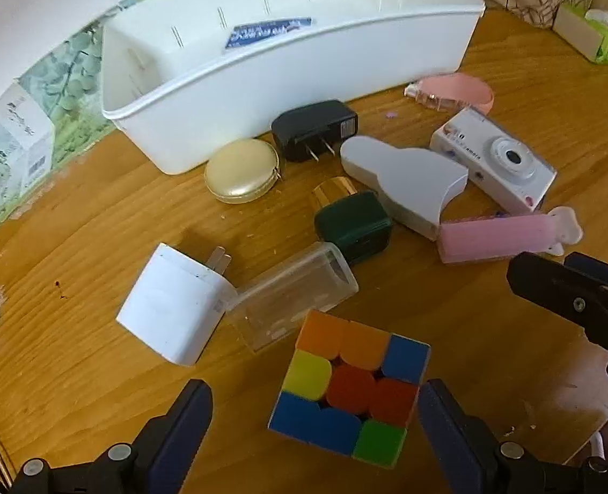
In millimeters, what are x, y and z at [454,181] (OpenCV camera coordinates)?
(96, -45, 194)

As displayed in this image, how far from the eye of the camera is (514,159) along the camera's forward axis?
0.655ft

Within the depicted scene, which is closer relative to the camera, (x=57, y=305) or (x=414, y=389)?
(x=414, y=389)

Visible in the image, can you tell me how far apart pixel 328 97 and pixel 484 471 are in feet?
0.846

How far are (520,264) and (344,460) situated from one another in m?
0.137

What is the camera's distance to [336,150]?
0.791ft

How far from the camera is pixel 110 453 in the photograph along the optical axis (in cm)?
6.3

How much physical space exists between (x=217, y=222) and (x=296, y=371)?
13.5 centimetres

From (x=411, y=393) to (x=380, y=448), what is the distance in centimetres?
2.6

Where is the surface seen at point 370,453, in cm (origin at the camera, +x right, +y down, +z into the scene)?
(2.6, 8.0, 10.9)

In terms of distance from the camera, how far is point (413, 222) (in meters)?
0.195

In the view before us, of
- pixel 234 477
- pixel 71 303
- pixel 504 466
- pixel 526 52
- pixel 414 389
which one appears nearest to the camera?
pixel 504 466

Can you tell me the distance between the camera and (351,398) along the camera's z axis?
12.1 cm

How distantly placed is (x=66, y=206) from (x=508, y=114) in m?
0.431

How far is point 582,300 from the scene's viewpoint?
8.6 centimetres

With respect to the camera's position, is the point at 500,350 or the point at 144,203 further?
the point at 144,203

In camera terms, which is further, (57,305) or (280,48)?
(57,305)

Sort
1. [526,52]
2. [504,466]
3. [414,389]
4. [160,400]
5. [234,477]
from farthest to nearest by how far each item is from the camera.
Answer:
[526,52], [160,400], [234,477], [414,389], [504,466]

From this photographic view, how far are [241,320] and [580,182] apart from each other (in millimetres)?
299

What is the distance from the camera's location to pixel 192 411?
0.295 ft

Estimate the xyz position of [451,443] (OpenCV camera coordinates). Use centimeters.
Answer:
(4.3, 5.5, 7.6)

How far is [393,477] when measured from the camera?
14.6 cm

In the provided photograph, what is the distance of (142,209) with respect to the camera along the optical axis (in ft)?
0.800
